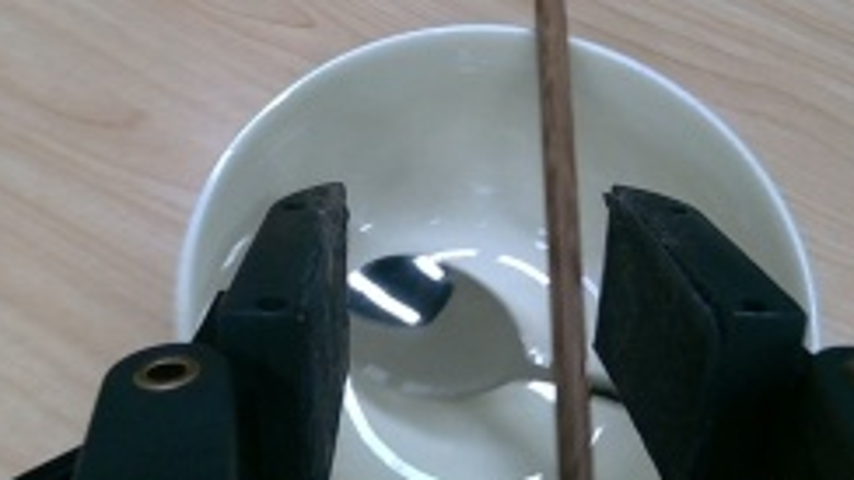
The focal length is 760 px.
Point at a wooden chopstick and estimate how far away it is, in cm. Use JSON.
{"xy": [558, 127], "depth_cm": 17.2}
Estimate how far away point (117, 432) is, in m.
0.062
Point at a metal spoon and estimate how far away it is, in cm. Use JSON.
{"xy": [435, 338], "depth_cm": 18.9}
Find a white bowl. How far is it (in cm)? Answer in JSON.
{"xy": [407, 124], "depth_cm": 18.6}
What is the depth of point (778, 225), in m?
0.152
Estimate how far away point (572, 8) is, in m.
0.270
